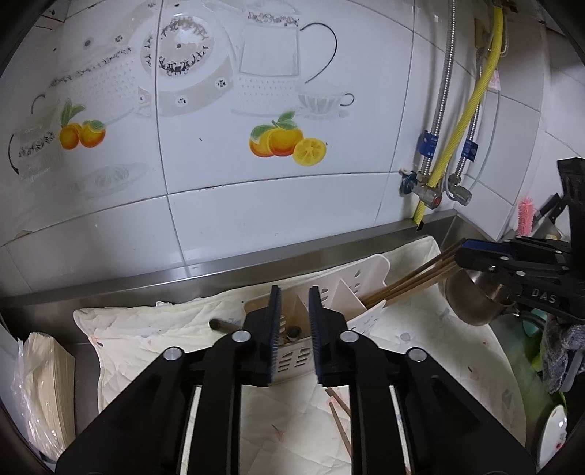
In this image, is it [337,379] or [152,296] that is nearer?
[337,379]

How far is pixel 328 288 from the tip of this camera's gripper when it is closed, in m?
0.16

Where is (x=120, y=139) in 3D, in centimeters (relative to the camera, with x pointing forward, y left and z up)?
(16.4, 17.9, 9.9)

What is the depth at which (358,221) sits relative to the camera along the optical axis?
0.38 metres

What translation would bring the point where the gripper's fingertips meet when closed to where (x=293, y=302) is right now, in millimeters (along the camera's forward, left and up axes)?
(126, 2, -43)

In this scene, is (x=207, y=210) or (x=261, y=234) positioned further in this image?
(x=261, y=234)

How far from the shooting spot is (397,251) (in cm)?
43.7

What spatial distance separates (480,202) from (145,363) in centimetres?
79.1

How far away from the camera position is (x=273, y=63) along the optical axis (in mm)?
185

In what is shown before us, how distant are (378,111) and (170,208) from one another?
0.30 m

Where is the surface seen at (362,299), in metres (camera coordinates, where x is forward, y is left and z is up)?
(0.326, -0.104, -0.097)

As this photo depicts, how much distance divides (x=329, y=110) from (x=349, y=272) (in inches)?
8.16

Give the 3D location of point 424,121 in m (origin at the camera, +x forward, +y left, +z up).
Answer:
(0.303, -0.223, 0.198)

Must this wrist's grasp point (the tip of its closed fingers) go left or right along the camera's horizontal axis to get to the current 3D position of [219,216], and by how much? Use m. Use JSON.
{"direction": "left", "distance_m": 0.094}

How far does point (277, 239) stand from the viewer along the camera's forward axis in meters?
0.33

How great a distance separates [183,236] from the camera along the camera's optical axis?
26.4cm

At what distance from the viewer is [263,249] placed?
0.33 meters

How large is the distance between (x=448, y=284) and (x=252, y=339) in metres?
0.48

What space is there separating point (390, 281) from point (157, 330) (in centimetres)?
44.1

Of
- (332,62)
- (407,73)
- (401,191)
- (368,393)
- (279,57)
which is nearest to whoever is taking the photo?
(368,393)

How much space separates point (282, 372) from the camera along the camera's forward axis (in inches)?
9.65

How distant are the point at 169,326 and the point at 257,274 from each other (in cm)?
15.7

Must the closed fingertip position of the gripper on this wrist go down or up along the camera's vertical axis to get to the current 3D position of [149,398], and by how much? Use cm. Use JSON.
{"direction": "down", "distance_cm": 1.9}

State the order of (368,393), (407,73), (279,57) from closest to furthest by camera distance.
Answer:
(368,393), (279,57), (407,73)

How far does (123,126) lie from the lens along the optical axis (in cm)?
15.8

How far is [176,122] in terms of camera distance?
0.18 m

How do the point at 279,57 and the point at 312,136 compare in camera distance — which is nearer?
the point at 279,57
